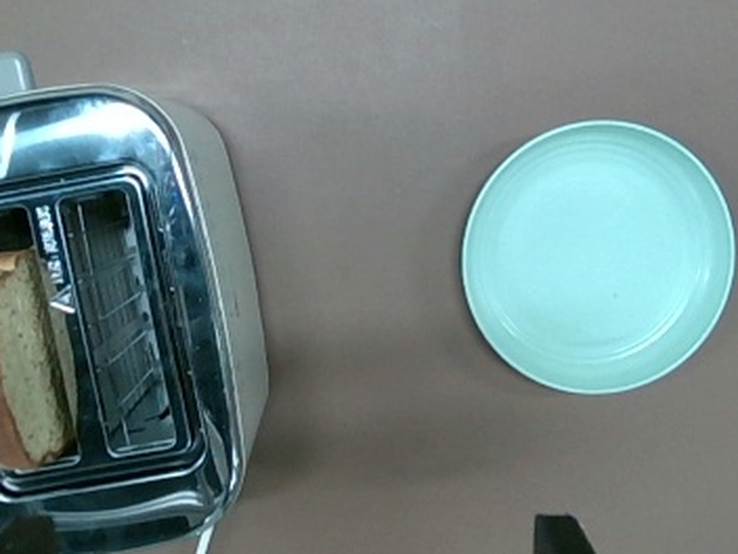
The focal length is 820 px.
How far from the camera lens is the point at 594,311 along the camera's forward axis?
61.3cm

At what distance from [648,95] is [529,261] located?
15.0 cm

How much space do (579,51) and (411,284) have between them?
21.0 cm

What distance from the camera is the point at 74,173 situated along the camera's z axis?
15.97 inches

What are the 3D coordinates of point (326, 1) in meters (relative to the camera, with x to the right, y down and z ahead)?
(-0.031, -0.199, 0.575)

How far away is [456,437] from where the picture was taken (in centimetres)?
63.0

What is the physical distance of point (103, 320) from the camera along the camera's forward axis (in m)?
0.460

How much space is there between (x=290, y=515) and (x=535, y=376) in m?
0.215

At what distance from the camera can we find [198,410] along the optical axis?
16.85 inches

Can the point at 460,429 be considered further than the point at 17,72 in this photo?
Yes

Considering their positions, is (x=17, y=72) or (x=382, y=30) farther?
(x=382, y=30)

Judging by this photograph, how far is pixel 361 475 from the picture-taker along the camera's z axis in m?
0.632

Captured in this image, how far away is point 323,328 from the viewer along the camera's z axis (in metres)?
0.613

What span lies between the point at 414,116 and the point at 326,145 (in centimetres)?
6.8

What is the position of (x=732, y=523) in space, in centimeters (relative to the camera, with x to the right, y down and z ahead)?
(28.3, 19.1, 64.9)

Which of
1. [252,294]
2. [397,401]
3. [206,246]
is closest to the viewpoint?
[206,246]

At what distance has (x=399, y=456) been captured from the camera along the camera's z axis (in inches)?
24.81

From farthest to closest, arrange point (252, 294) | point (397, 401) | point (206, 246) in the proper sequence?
point (397, 401) > point (252, 294) > point (206, 246)

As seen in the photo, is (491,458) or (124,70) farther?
(491,458)

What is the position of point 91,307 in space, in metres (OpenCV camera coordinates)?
(-0.153, 0.016, 0.446)

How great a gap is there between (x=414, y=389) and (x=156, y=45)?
1.043 ft

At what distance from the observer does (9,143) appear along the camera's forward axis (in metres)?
0.401

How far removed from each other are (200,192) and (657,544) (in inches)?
18.04
